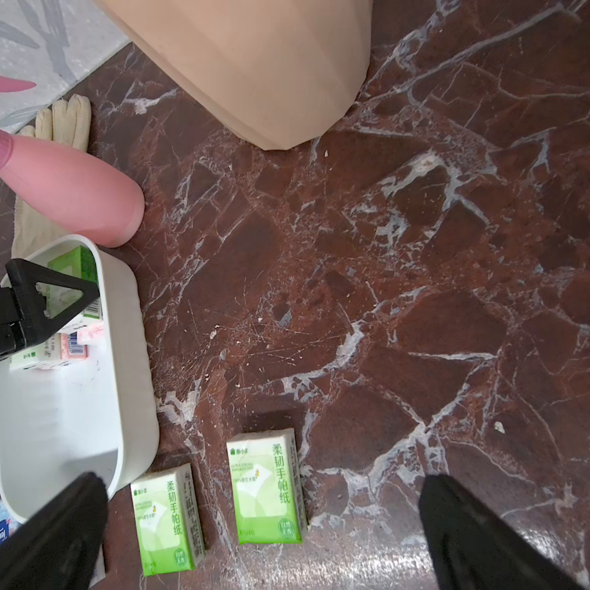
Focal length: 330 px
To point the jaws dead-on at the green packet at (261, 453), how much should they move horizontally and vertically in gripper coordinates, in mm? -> 2 to the left; 138 down
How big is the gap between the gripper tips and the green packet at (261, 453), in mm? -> 186
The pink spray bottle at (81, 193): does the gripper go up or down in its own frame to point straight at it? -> up
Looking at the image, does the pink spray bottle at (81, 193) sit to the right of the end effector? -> No.
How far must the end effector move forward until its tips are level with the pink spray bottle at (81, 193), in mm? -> 272
